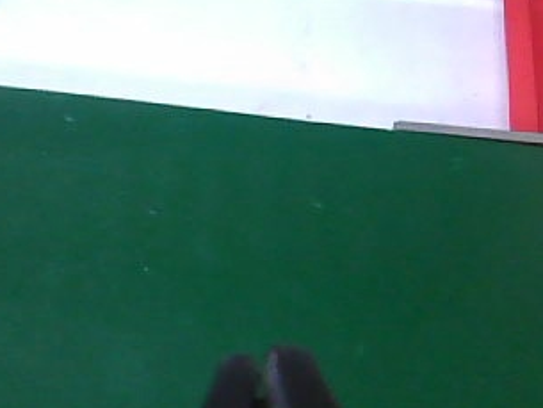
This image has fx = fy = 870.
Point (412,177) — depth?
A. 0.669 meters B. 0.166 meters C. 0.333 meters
C

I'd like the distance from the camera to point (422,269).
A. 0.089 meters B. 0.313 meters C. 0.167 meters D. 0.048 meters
B

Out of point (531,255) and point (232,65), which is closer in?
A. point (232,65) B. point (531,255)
B

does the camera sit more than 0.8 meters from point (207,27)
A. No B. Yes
A

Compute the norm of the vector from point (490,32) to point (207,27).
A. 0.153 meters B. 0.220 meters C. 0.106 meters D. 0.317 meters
A

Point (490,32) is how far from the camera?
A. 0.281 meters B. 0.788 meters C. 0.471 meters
C

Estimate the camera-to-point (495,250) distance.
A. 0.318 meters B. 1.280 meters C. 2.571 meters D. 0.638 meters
A

